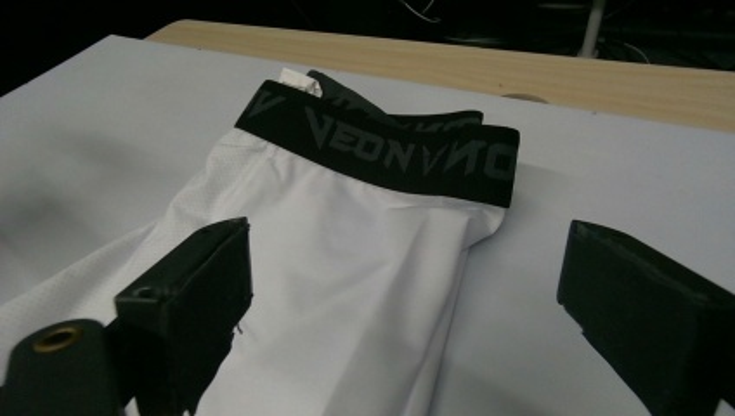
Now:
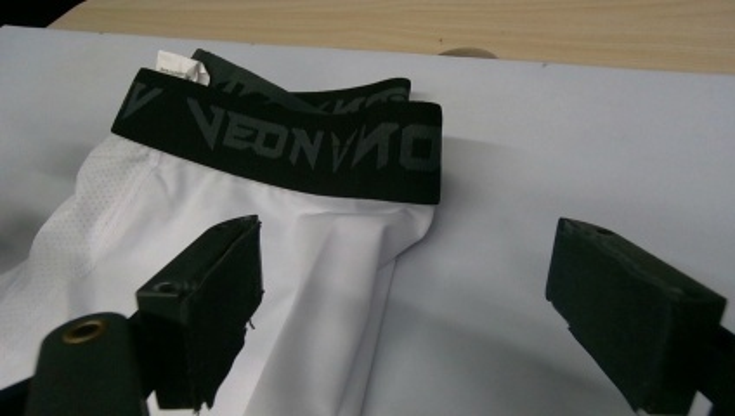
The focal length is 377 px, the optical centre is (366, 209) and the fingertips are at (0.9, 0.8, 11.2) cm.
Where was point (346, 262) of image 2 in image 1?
[437, 244]
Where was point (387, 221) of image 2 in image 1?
[470, 215]
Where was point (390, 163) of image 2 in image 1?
[476, 172]
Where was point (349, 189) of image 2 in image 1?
[440, 189]
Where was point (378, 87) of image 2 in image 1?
[454, 116]
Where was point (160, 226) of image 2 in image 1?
[271, 203]
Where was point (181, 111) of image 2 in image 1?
[298, 116]
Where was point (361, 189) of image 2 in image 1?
[450, 189]
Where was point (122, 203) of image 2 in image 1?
[242, 183]
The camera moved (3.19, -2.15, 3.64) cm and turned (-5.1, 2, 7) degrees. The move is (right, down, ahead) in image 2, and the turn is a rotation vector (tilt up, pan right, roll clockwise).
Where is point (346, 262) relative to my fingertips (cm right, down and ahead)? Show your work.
Same point in image 1: (437, 244)
Lens distortion: small
Corrected for the turn = (437, 244) rotated by (5.1, -2, -7) degrees = (425, 202)
Shift in x = 425 - 346 = 79 px
Pixels from centre = 425 - 366 = 59 px
Depth = (focal length * move right - pixels from centre * move ahead) / shift = (377 * 3.19 - 59 * 3.64) / 79 = (1202.63 - 214.76) / 79 = 987.87 / 79 = 12.5 cm
Right of the camera = (x - centre x) * depth / focal length = (346 - 366) * 12.5 / 377 = -0.7 cm
Down from the camera = (y - centre y) * depth / focal length = (262 - 209) * 12.5 / 377 = 1.8 cm
From the fingertips = (right, down, depth) - fingertips = (-0.7, 1.8, 12.5) - (0.9, 0.8, 11.2) = (-1.6, 1.0, 1.3) cm
If I closed now, would that point be between the fingertips? maybe
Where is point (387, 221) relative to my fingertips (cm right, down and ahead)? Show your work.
Same point in image 1: (470, 215)
Lens distortion: small
Corrected for the turn = (470, 215) rotated by (5.1, -2, -7) degrees = (454, 170)
Shift in x = 454 - 387 = 67 px
Pixels from centre = 454 - 366 = 88 px
Depth = (focal length * move right - pixels from centre * move ahead) / shift = (377 * 3.19 - 88 * 3.64) / 67 = (1202.63 - 320.32) / 67 = 882.31 / 67 = 13.2 cm
Right of the camera = (x - centre x) * depth / focal length = (387 - 366) * 13.2 / 377 = 0.7 cm
Down from the camera = (y - centre y) * depth / focal length = (221 - 209) * 13.2 / 377 = 0.4 cm
From the fingertips = (right, down, depth) - fingertips = (0.7, 0.4, 13.2) - (0.9, 0.8, 11.2) = (-0.2, -0.4, 2.0) cm
If I closed now, would that point be between the fingertips? no
